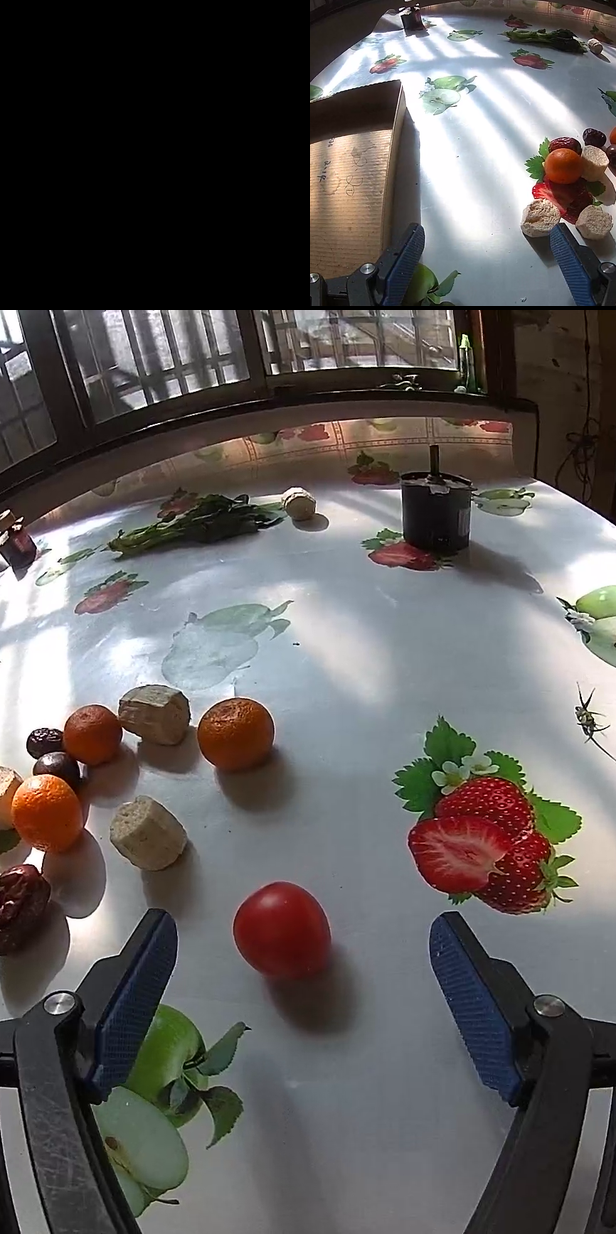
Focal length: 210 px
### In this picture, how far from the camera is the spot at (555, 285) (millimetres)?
116

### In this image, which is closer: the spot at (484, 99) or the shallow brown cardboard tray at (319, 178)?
shallow brown cardboard tray at (319, 178)

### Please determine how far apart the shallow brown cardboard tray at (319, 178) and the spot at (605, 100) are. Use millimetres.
390

